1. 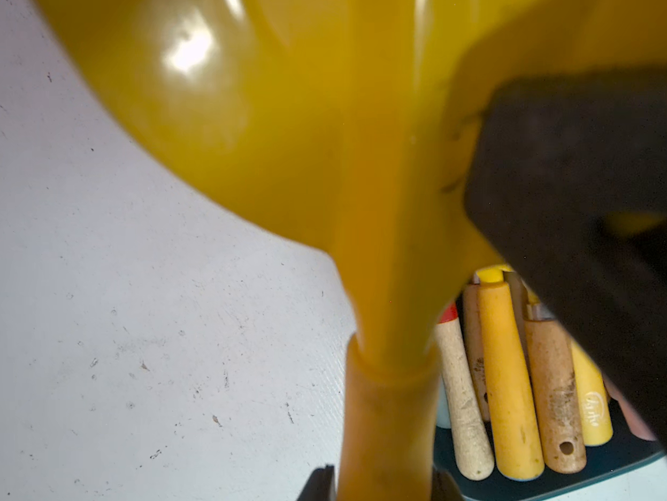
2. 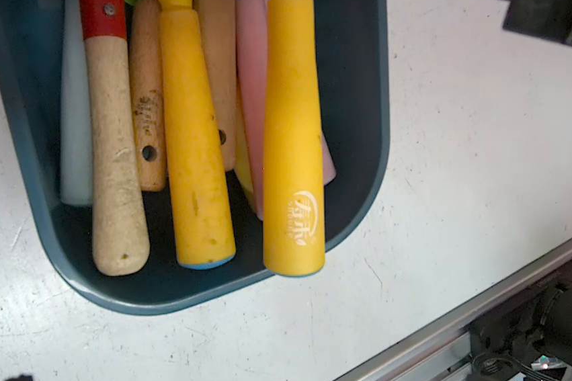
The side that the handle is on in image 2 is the left.
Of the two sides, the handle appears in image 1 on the right.
